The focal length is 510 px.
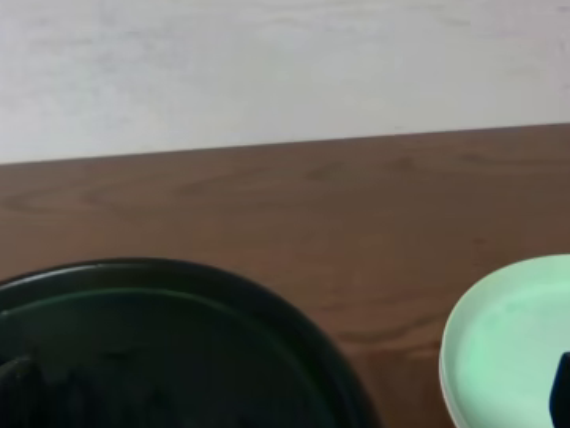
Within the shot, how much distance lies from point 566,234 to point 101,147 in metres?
0.532

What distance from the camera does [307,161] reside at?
0.581 m

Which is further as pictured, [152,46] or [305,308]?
[152,46]

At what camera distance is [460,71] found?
1.922 ft

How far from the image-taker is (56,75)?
0.612 m

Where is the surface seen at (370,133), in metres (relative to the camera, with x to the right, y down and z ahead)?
(0.105, -0.099, 0.631)

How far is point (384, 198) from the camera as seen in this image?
0.496 meters

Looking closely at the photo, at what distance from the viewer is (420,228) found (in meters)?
0.446

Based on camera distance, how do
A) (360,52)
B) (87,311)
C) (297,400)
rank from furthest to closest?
1. (360,52)
2. (87,311)
3. (297,400)

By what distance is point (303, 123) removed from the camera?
2.059ft

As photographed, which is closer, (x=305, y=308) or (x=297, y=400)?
(x=297, y=400)

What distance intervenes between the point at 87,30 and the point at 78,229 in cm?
24.3

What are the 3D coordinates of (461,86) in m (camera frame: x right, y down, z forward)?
(0.207, -0.149, 0.595)

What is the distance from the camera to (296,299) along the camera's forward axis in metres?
0.378

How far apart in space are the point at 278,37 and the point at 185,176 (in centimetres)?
18.8

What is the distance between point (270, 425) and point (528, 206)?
318 millimetres

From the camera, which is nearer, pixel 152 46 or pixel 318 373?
pixel 318 373

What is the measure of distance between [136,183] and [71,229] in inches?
3.81

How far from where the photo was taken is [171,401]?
29.2 cm

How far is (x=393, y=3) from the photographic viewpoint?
0.551 metres

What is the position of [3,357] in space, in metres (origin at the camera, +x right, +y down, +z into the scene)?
(-0.180, 0.092, 0.328)

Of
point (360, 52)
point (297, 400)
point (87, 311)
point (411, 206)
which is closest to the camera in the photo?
point (297, 400)

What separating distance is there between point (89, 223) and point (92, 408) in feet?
0.821
